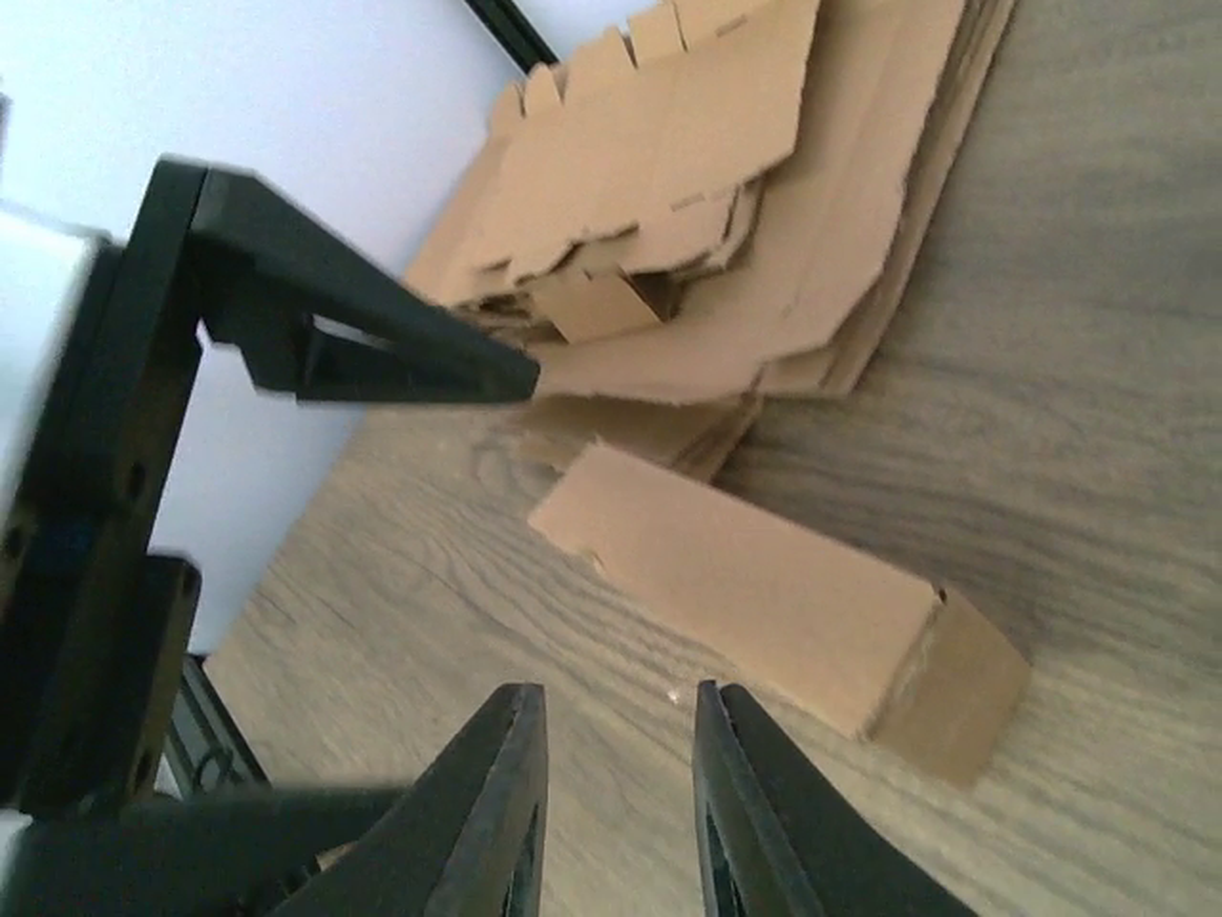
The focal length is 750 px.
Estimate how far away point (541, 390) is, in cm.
53.9
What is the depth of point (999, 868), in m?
0.252
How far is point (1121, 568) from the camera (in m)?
0.273
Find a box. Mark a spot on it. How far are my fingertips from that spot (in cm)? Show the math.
Where the fingertips would meet: at (619, 727), depth ≈ 9.5 cm
Box: at (764, 583), depth ≈ 25.1 cm
Ahead = object depth − fingertip depth = 25.1 − 9.5 = 15.6 cm
Right of the fingertips ≈ 5.1 cm
Down from the fingertips ≈ 0.8 cm
Total distance = √(ahead² + right² + down²) = √(15.6² + 5.1² + 0.8²) = 16.4 cm
